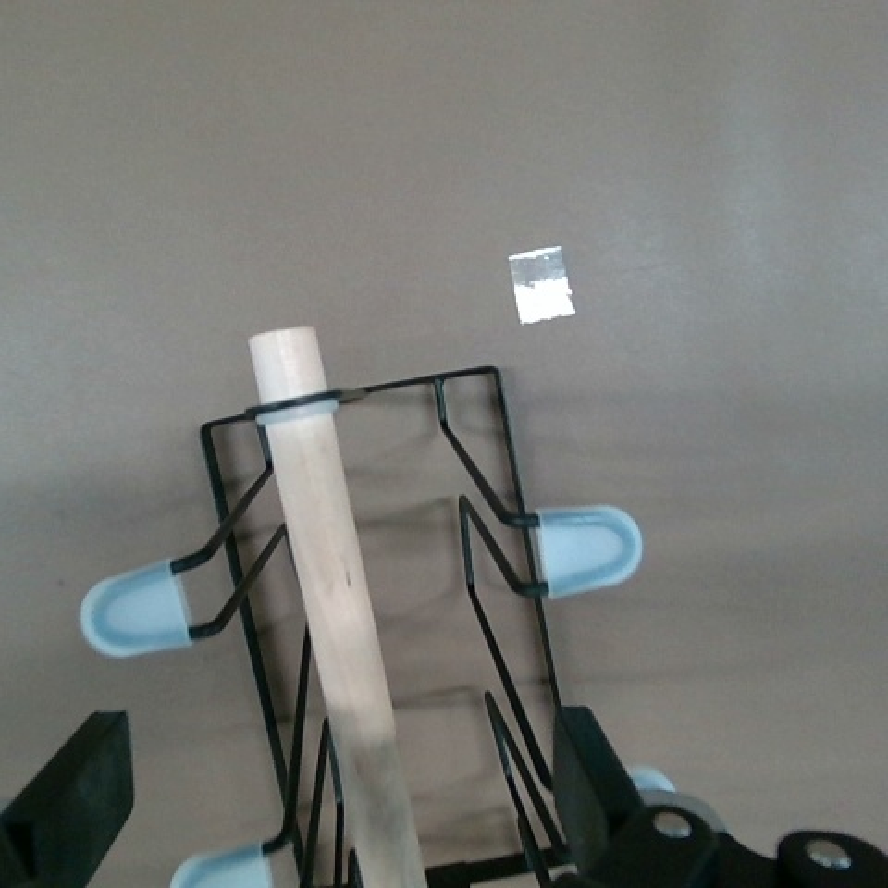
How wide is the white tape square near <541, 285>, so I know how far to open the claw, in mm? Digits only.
24

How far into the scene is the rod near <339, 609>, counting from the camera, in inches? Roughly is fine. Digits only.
6

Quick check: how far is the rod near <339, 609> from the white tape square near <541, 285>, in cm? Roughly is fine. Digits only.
21

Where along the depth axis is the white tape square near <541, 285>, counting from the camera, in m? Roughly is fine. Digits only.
0.31

